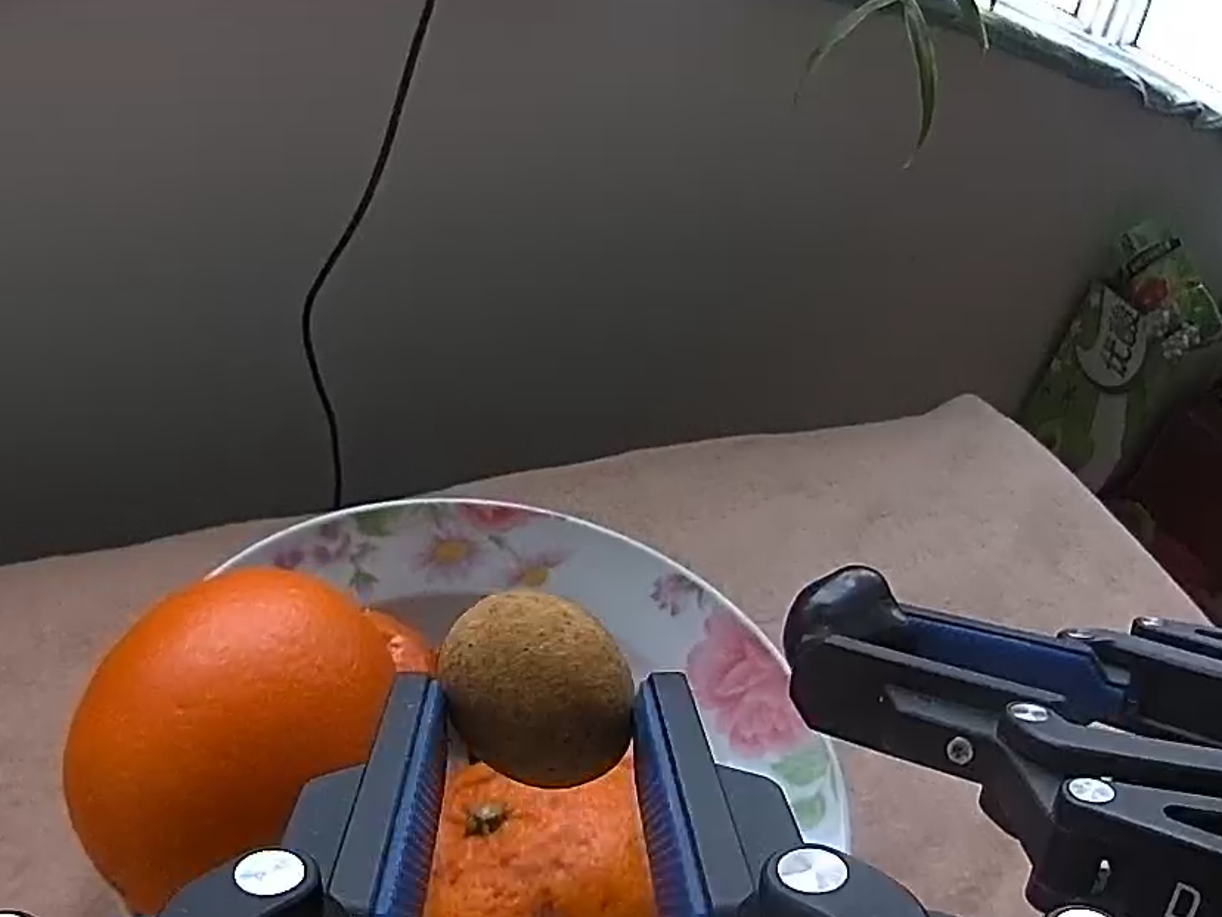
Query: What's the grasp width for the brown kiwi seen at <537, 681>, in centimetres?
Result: 2.5 centimetres
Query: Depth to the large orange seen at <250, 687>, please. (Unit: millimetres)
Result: 148 millimetres
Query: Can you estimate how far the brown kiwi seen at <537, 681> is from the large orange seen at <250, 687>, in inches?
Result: 2.4 inches
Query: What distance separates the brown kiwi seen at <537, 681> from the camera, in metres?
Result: 0.116 metres
